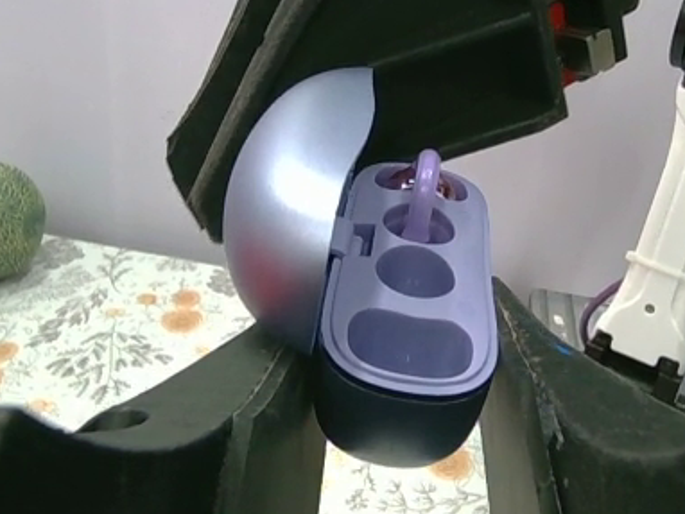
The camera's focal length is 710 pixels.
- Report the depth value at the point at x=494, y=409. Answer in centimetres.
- Approximately 10.7 centimetres.
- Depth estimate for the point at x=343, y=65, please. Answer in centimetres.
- I'd estimate 14.3 centimetres.
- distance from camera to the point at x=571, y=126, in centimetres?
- That's 71.6 centimetres.
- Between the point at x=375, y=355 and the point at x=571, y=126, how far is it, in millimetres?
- 672 millimetres or so.
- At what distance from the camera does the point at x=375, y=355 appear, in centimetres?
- 10.5 centimetres.
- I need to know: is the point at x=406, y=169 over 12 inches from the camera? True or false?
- False.
